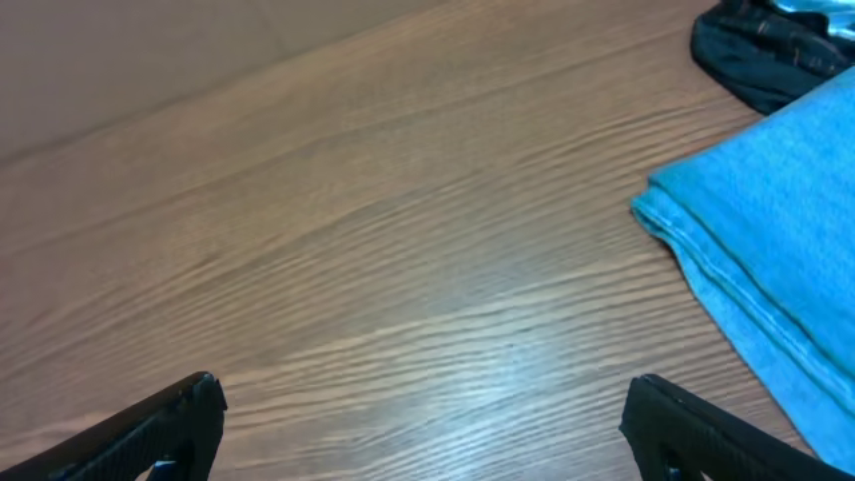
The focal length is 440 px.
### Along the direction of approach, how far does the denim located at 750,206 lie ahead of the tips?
20.3 centimeters

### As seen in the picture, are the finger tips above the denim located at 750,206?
no

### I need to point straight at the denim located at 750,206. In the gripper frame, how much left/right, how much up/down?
right: 21.9 centimeters, down: 2.9 centimeters

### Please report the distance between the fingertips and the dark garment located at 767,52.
44.3 centimeters

